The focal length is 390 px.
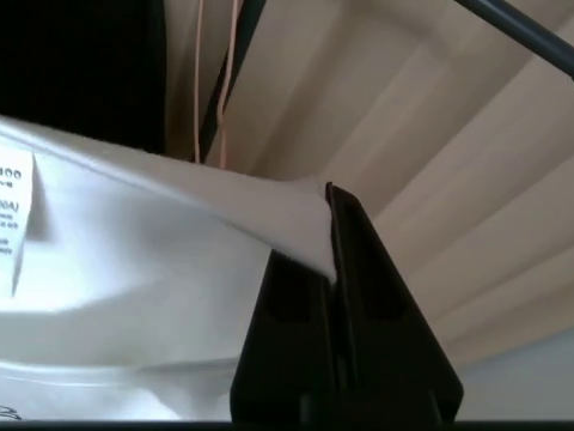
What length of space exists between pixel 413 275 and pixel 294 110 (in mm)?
559

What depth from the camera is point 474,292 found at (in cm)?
102.1

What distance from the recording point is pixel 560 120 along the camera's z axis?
630 mm

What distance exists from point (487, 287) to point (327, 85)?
68.8 cm

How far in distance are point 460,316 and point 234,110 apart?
2.852 ft

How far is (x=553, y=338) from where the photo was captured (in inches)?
37.82

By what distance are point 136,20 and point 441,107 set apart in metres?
0.50

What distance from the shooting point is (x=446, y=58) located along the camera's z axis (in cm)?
60.1

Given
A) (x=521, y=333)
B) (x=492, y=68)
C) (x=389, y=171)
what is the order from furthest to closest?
1. (x=521, y=333)
2. (x=389, y=171)
3. (x=492, y=68)

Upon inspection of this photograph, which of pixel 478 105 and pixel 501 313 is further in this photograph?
pixel 501 313

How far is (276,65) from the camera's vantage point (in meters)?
0.67

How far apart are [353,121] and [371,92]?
0.218ft

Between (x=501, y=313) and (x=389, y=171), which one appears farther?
(x=501, y=313)

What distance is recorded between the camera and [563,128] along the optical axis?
638 mm

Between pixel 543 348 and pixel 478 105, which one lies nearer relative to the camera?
pixel 478 105

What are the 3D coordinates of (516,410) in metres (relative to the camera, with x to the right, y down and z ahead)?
(0.595, 0.505, 0.982)

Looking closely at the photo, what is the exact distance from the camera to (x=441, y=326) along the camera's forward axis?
3.856 feet

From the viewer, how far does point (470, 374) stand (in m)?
1.15

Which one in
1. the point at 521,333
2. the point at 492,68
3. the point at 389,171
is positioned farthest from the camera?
the point at 521,333

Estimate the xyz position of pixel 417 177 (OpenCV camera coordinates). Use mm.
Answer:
(266, -76, 778)

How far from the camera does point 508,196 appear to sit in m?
0.76

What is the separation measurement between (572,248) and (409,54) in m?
0.58

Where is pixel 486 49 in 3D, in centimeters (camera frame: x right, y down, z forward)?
(30.4, -25.2, 57.9)
